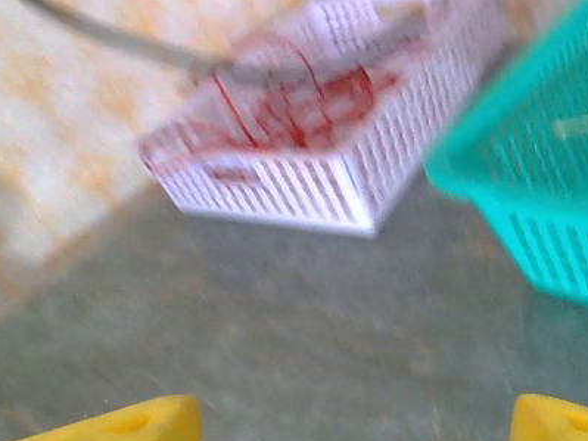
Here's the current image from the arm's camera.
What's the distance from my viewpoint to the point at [307, 373] in cm? Digits only.
=> 36.3
What's the distance from my viewpoint to the point at [161, 282] in cm? Digits only.
=> 50.8
What's the distance from my viewpoint to the point at [378, 307] in cm? Digits only.
=> 38.3
